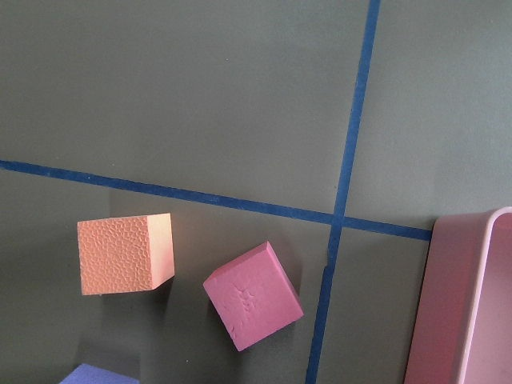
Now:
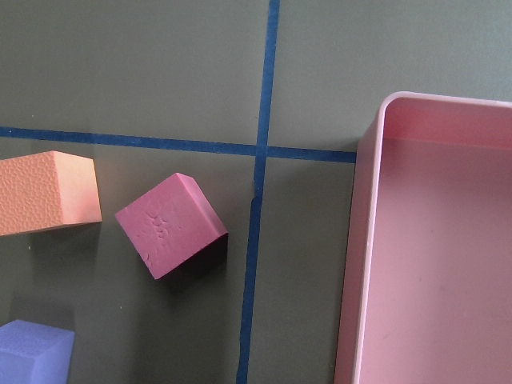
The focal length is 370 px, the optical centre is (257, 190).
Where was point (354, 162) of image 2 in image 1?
[428, 240]
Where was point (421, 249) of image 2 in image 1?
[486, 331]
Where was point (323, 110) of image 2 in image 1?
[402, 187]
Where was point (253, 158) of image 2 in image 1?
[328, 226]
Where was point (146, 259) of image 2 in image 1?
[231, 331]
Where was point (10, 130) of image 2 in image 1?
[88, 176]
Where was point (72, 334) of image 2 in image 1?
[137, 382]
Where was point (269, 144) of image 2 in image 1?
[346, 214]
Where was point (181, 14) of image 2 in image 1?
[269, 77]
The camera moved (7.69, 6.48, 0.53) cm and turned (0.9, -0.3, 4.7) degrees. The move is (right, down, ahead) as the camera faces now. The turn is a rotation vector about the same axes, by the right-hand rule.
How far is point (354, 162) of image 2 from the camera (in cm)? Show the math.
In image 1: (428, 240)
Lens distortion: small
Corrected for the turn = (428, 240) rotated by (-0.9, 0.3, -4.7) degrees = (434, 232)
Disparity in x = 434 - 354 = 80 px
Pixels from centre = 434 - 257 = 177 px
Depth = (focal length · move right - pixels from centre · move ahead) / disparity = (370 · 7.69 - 177 · 0.53) / 80 = (2845.3 - 93.81) / 80 = 2751.49 / 80 = 34.4 cm
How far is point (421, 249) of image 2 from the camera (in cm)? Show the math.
In image 1: (486, 331)
Lens distortion: small
Corrected for the turn = (486, 331) rotated by (-0.9, 0.3, -4.7) degrees = (501, 319)
Disparity in x = 501 - 421 = 80 px
Pixels from centre = 501 - 257 = 244 px
Depth = (focal length · move right - pixels from centre · move ahead) / disparity = (370 · 7.69 - 244 · 0.53) / 80 = (2845.3 - 129.32) / 80 = 2715.98 / 80 = 33.9 cm
